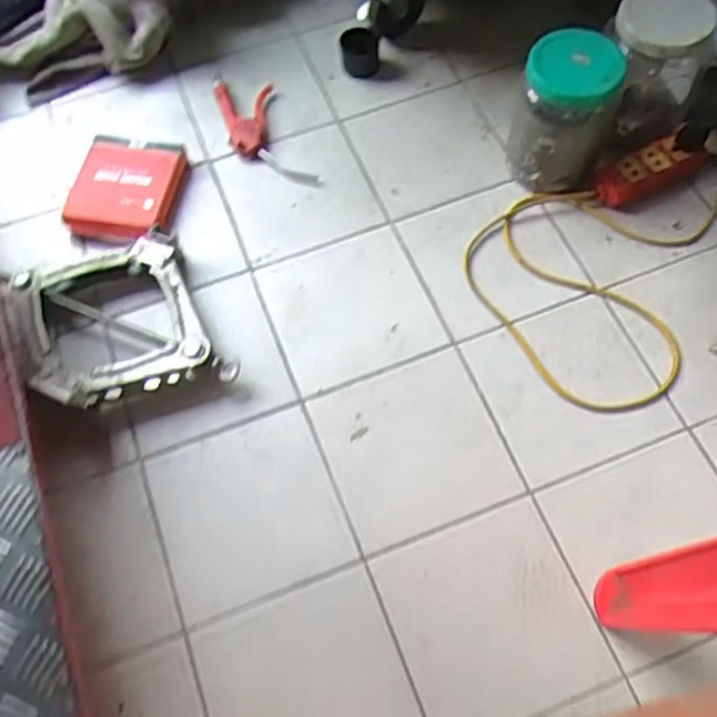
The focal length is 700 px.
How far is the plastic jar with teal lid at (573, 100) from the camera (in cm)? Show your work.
Edges: (587, 28), (544, 192)
Physical size ≈ 21.3 cm
Apparent size = √((587 − 544)² + (192 − 28)²) = 170 px
Depth = focal length × physical size / apparent size = 700 × 21.3 / 170 = 87.7 cm
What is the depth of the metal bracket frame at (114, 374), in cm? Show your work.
Edges: (23, 365), (206, 329)
Physical size ≈ 22.3 cm
Apparent size = √((206 − 23)² + (365 − 329)²) = 187 px
Depth = focal length × physical size / apparent size = 700 × 22.3 / 187 = 83.5 cm
